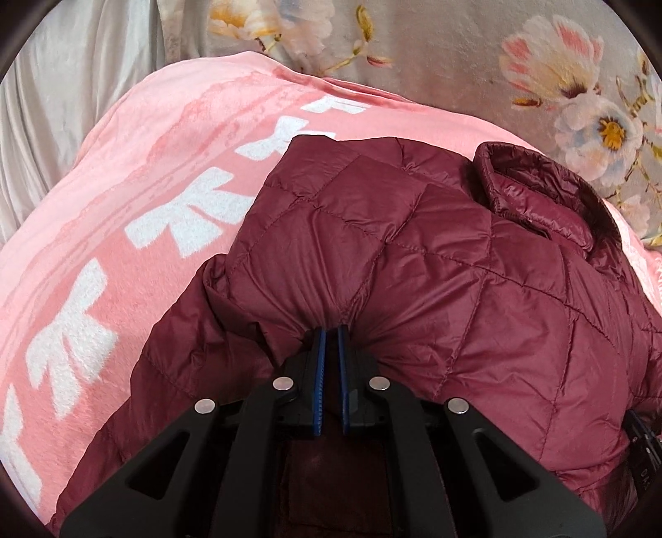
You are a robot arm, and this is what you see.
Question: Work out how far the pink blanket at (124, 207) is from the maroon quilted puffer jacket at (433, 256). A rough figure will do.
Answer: Somewhere around 28 cm.

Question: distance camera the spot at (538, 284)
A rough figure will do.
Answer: I'd say 11 cm.

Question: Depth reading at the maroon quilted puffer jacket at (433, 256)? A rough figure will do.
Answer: I'd estimate 13 cm.

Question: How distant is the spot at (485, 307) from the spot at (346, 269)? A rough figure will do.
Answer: Best guess: 7 cm.

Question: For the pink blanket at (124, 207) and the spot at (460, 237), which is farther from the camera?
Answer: The pink blanket at (124, 207) is the farther one.

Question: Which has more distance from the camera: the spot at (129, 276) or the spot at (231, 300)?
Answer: The spot at (129, 276) is the more distant one.

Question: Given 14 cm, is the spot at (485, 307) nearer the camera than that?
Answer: yes

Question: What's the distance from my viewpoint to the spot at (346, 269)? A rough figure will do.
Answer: Depth: 12 cm.

